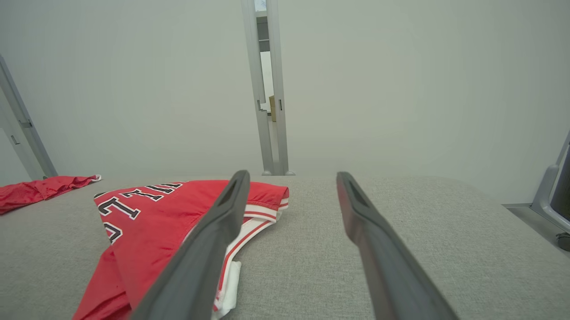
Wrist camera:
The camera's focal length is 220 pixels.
which is deeper the garment at (x=160, y=214) or point (x=97, y=55)
Reply in plain English.
Of the garment at (x=160, y=214) and point (x=97, y=55), the camera is farther from point (x=97, y=55).
What depth would a depth sensor at the camera report for point (x=527, y=67)? A rough figure will do. Reply in plain English.
From the viewpoint of this photo, point (x=527, y=67) is 609 millimeters away.
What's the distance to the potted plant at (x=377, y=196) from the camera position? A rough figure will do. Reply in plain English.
The camera can't see the potted plant from here.
Camera distance of point (x=72, y=295)? A rough figure will do. Reply in plain English.
From the lens, point (x=72, y=295) is about 246 millimeters away.
